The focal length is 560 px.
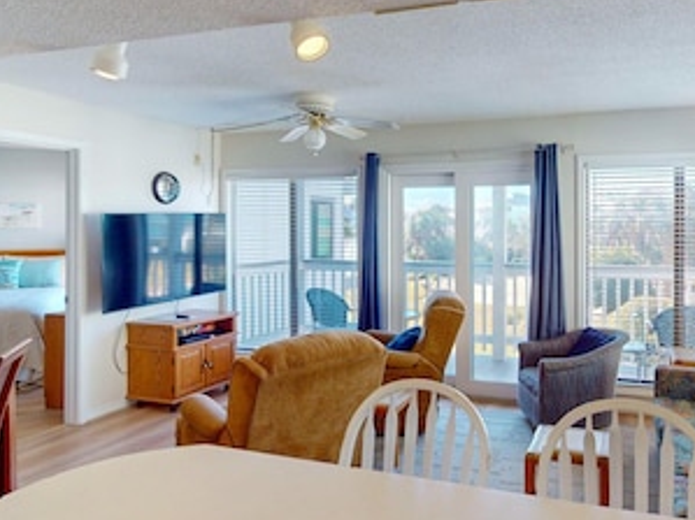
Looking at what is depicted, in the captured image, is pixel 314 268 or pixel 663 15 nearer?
pixel 663 15

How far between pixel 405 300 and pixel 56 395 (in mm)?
2785

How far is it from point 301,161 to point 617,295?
3.10 m

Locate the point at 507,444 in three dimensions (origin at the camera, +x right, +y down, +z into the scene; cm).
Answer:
(110, 123, 370)

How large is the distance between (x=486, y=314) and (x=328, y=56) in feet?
8.79

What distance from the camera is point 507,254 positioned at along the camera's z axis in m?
4.64

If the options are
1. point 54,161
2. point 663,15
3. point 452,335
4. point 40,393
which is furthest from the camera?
point 54,161

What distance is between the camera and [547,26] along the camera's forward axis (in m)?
2.35

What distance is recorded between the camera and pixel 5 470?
9.10ft

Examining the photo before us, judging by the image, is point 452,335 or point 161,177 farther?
point 161,177

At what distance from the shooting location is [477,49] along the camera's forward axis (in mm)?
2730

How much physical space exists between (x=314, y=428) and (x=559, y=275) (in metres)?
2.41

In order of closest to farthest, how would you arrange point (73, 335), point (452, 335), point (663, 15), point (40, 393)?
point (663, 15) < point (452, 335) < point (73, 335) < point (40, 393)

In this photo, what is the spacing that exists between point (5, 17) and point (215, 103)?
2.52m

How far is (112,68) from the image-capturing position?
2.75 meters

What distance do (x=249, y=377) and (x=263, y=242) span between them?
3.29 meters

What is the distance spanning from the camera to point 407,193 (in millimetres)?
5009

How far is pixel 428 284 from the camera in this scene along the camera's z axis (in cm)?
501

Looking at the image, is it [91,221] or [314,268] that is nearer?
[91,221]

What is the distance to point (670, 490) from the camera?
3.92ft

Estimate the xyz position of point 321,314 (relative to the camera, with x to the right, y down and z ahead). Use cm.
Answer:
(-17, 49, 546)

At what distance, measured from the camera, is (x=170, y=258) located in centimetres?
503

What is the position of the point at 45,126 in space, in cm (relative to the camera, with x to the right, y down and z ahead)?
(-196, -93, 423)
